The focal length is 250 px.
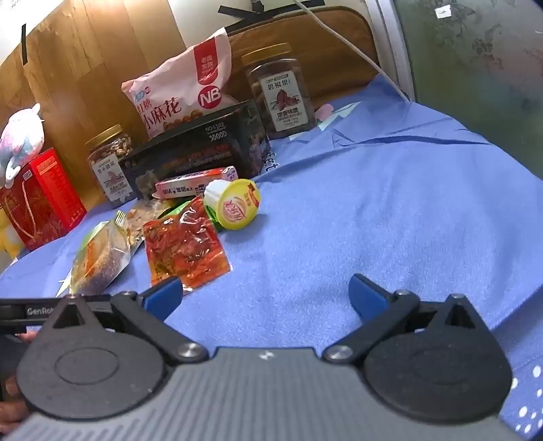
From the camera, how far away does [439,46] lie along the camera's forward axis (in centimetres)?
28.3

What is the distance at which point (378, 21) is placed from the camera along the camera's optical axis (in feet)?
1.259

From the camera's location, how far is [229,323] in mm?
154

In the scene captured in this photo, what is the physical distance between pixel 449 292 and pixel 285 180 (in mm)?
204

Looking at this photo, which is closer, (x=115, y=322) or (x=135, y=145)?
(x=115, y=322)

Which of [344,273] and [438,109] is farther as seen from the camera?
[438,109]

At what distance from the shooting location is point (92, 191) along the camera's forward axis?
0.540 meters

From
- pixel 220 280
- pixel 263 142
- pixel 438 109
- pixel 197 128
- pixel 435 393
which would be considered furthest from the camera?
pixel 438 109

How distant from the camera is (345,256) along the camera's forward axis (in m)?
0.169

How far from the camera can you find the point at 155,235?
223 millimetres

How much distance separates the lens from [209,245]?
0.207 metres

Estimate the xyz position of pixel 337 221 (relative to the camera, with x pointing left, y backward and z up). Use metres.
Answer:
(-0.058, -0.200, -0.001)

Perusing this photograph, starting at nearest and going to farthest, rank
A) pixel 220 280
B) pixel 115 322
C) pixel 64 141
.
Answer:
pixel 115 322, pixel 220 280, pixel 64 141

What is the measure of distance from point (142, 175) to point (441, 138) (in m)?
0.383

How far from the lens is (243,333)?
0.471 feet

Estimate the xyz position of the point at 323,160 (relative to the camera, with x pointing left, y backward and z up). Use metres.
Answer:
(-0.069, -0.289, 0.069)

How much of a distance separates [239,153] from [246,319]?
19.4cm

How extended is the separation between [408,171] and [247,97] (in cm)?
33.3

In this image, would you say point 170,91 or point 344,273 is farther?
point 170,91

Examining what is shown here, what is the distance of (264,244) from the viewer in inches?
8.12

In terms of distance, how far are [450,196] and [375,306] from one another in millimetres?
146

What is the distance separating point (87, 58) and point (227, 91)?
354mm

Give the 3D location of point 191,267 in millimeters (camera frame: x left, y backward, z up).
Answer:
(60, -198, -39)
